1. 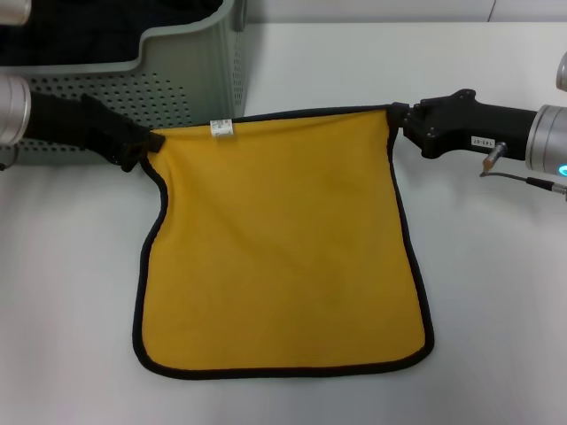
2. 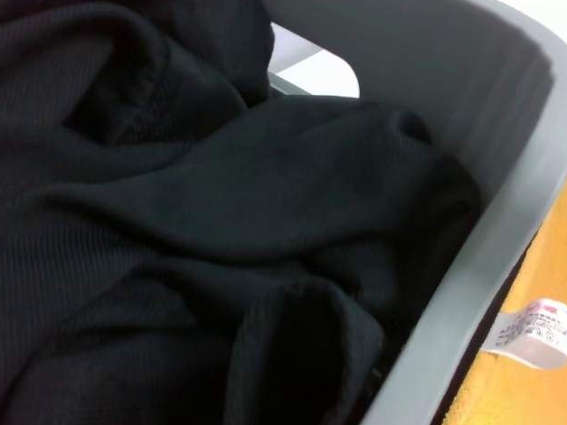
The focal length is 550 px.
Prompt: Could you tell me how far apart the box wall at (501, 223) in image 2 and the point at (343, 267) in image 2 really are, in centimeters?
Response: approx. 4.1 centimeters

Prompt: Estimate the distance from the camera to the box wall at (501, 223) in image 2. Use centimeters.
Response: approx. 11.3 centimeters

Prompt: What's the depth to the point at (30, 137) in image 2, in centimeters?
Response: approx. 14.2 centimeters

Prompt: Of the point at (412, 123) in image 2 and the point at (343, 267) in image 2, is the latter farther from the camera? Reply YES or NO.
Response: NO

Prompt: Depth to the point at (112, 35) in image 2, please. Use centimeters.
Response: approx. 16.4 centimeters

